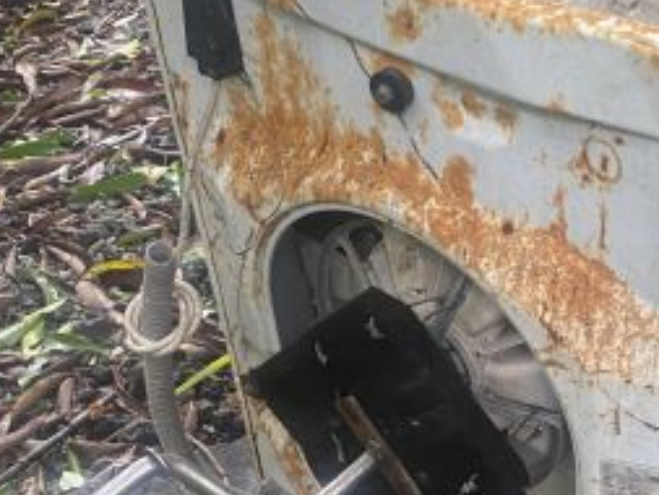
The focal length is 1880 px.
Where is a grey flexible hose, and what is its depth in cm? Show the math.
Location: (162, 360)
Opposite edges: (152, 243), (170, 452)
Size in pixels = √((170 - 152)² + (452 - 243)²) = 210 px
True size ≈ 16.6 cm
Depth = focal length · true size / size in pixels = 1880 · 16.6 / 210 = 148.6 cm
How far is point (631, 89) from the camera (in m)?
1.17
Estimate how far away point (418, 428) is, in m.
1.45
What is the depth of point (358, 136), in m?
1.36
